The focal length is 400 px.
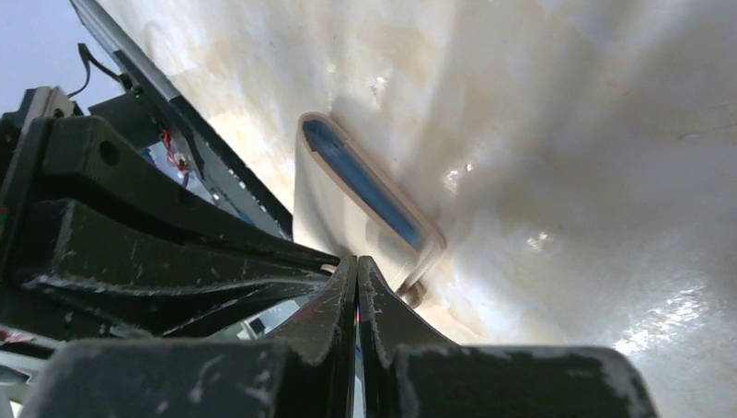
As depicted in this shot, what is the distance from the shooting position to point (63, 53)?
2.048 feet

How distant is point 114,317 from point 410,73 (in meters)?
0.122

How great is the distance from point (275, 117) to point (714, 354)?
0.641 ft

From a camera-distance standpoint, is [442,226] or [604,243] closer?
[604,243]

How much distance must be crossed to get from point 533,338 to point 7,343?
157 mm

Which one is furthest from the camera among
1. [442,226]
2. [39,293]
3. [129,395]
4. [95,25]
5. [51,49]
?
[51,49]

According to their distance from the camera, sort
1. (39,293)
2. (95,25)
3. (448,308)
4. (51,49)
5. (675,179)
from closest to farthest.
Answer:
(675,179) < (39,293) < (448,308) < (95,25) < (51,49)

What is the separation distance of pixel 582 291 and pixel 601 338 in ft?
0.053

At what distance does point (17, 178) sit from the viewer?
10.4cm

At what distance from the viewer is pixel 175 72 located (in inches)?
13.13

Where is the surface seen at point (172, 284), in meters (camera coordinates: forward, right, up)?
(0.129, -0.064, -0.024)

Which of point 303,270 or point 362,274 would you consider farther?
point 303,270

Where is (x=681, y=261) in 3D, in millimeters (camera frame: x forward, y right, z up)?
(81, 65, -11)

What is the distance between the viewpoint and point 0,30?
22.03 inches

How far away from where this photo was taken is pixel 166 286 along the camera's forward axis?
12.6 centimetres

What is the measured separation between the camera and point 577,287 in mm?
108

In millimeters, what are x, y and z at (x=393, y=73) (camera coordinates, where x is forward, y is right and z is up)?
(120, 7, 41)

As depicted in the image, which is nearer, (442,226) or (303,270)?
(442,226)

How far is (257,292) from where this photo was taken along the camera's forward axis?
17.1 cm

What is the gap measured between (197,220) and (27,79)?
2.284ft

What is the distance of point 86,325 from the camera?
121 millimetres

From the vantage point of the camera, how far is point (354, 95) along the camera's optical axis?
14.3 cm

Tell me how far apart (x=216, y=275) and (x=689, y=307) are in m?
0.137
